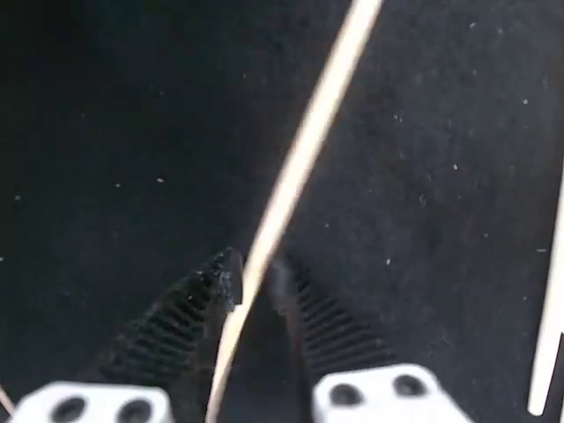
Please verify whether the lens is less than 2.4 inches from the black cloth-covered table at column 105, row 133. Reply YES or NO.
NO

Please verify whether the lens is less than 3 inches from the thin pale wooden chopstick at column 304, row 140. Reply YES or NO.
NO

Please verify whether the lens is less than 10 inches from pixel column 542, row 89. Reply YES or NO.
YES

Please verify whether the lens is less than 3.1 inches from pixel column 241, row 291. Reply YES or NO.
NO

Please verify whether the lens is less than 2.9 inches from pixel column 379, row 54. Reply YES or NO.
NO

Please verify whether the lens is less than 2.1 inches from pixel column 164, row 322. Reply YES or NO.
NO

